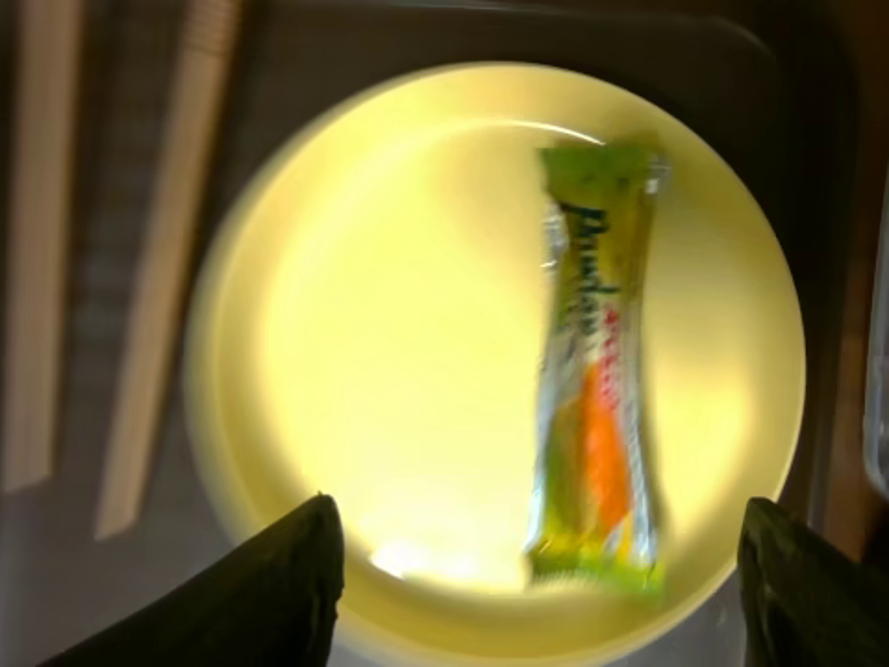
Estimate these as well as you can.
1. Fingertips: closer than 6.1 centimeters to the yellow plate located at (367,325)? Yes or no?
No
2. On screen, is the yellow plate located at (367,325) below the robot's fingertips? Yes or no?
No
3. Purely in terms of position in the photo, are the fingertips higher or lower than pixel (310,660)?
Higher
